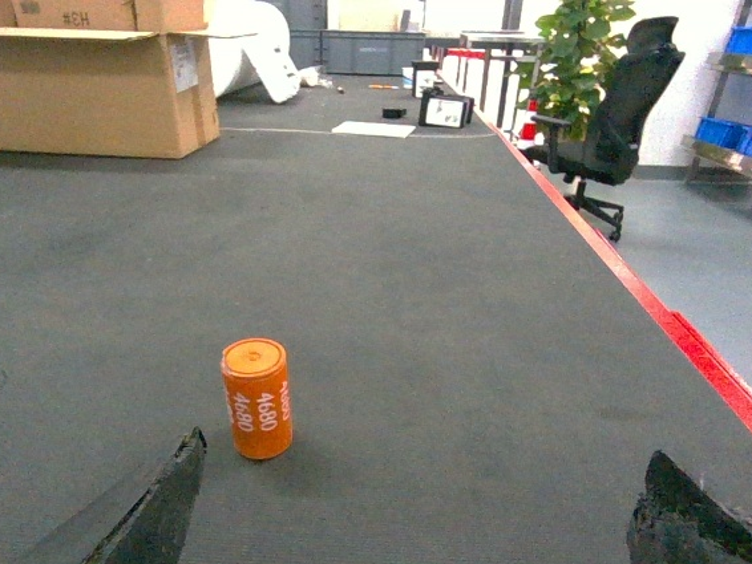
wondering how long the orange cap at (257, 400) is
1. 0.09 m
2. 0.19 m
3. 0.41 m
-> 1
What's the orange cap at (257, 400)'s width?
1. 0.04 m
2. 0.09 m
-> 1
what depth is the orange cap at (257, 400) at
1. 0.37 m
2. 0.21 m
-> 1
